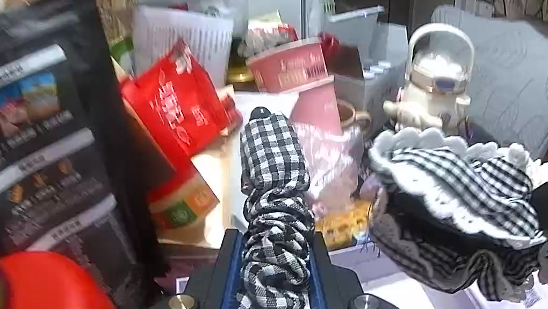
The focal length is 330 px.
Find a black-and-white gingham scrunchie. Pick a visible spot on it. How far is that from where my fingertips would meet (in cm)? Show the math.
Where the fingertips would meet: at (268, 240), depth ≈ 13.1 cm
Black-and-white gingham scrunchie: at (274, 220), depth ≈ 10.5 cm
Forward = object depth - fingertip depth = 10.5 - 13.1 = -2.6 cm
Right of the fingertips ≈ 0.2 cm
Down from the fingertips ≈ -1.3 cm
Straight-line distance = √(forward² + right² + down²) = √((-2.6)² + 0.2² + (-1.3)²) = 2.9 cm
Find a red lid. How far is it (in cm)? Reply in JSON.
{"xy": [40, 307], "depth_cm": 11.2}
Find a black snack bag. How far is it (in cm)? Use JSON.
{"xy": [24, 134], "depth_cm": 15.2}
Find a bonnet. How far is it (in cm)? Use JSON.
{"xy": [448, 215], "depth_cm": 9.6}
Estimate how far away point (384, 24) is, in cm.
57.1
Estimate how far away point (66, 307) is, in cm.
11.7
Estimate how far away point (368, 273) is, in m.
0.280
